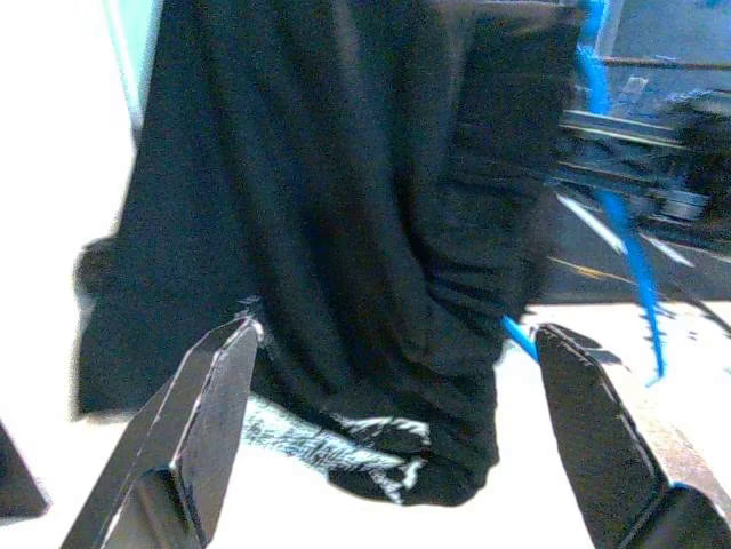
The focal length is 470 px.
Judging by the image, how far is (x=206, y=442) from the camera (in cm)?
7.4

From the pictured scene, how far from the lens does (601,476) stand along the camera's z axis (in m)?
0.08

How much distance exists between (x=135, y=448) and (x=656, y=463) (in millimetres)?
78

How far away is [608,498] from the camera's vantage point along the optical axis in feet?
0.26

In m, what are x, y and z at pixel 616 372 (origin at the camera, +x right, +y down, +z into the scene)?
(0.044, 0.018, 0.083)

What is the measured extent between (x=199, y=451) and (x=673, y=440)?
0.07 metres

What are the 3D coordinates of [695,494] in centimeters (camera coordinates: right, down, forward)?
(4.4, 3.0, 6.2)

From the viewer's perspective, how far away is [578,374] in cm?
9.2

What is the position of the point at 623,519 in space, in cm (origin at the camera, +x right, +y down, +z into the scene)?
(4.2, 4.1, 7.7)

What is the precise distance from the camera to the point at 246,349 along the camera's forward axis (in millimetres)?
106

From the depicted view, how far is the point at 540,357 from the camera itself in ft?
0.36

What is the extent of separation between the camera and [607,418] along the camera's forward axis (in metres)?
0.08

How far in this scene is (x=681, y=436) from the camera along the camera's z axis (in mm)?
71

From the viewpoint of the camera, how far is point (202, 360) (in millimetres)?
88
